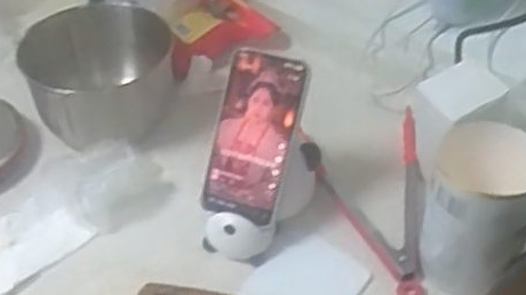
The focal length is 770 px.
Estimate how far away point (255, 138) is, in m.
0.704
